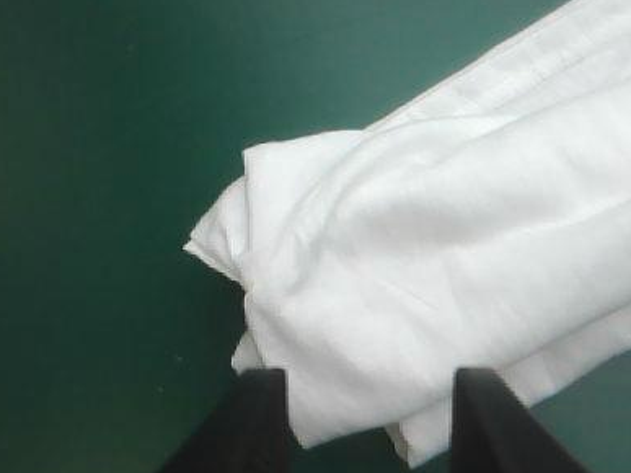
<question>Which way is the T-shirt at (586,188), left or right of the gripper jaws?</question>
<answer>Right.</answer>
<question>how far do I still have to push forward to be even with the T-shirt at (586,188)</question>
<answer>6.2 inches.</answer>
